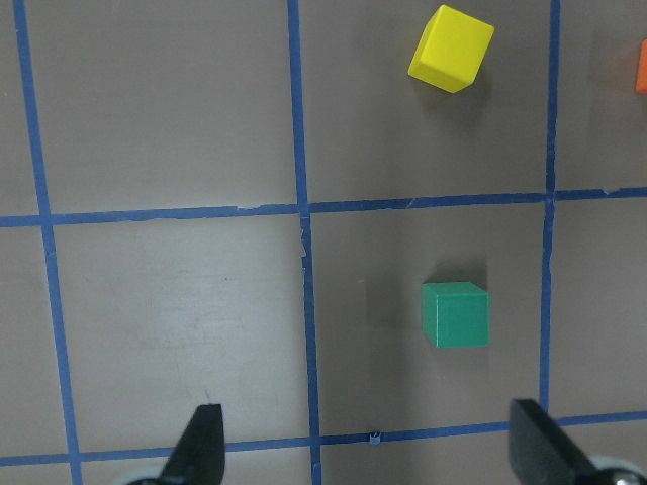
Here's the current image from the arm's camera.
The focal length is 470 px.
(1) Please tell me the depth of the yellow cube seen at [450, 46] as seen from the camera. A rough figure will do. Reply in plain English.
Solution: It's roughly 39 cm from the lens.
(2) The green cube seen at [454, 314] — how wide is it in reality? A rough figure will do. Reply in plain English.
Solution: Around 6 cm, I'd say.
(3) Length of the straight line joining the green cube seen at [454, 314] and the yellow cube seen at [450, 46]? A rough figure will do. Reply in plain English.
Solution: I'd say 23 cm.
